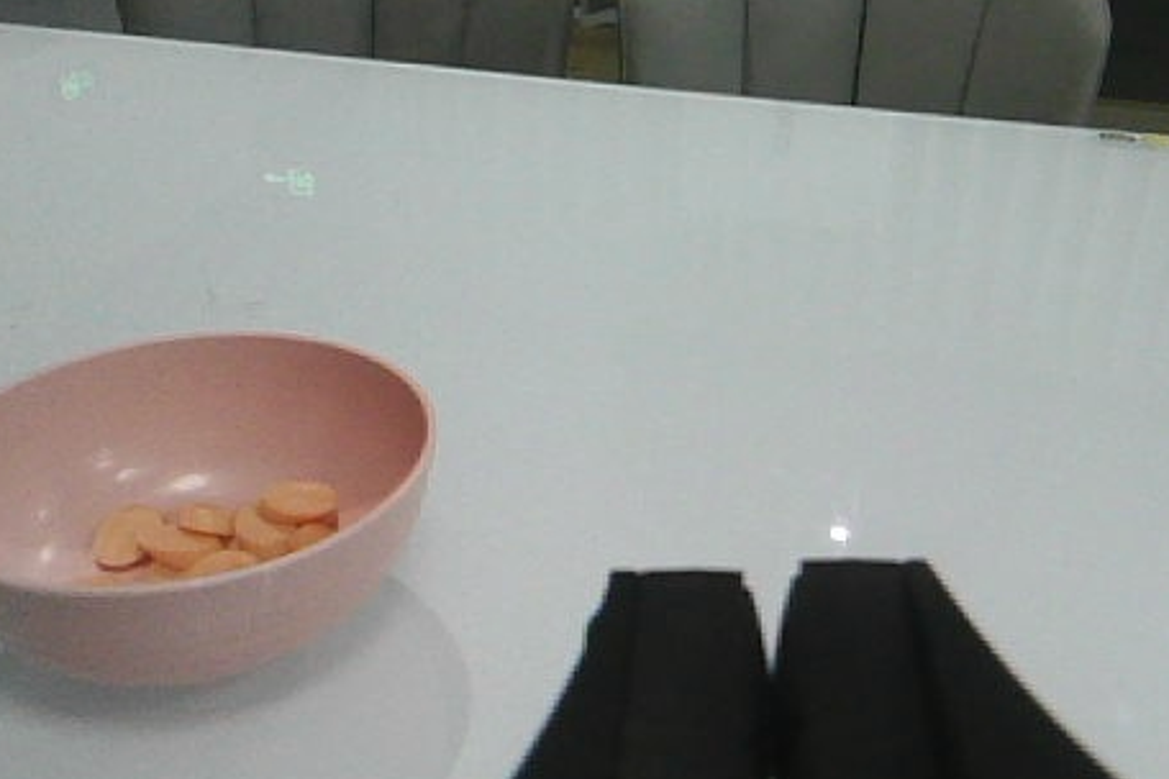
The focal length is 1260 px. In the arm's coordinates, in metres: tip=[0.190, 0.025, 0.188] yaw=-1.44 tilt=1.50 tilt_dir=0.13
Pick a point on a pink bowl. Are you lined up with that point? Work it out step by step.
Pink bowl: pixel (175, 421)
Spot straight below the gripper: (773, 663)
Gap right in the image ≈ -0.184 m
Gap up in the image ≈ 0.262 m
Image right, in the arm's axes = (cos(yaw), sin(yaw)) = (cos(-1.44), sin(-1.44)) = (0.130, -0.991)
Image up, in the arm's axes = (-sin(yaw), cos(yaw)) = (0.991, 0.130)
Move = gap right × image right + gap up × image up = -0.184 × (0.130, -0.991) + 0.262 × (0.991, 0.130) = (0.236, 0.216) m
Target = tip + move = (0.190, 0.025) + (0.236, 0.216) = (0.426, 0.241) m
Distance to move = √(0.236² + 0.216²) = 0.320 m
Lined up (within 0.02 m)? 0.320 ≥ 0.02, so no
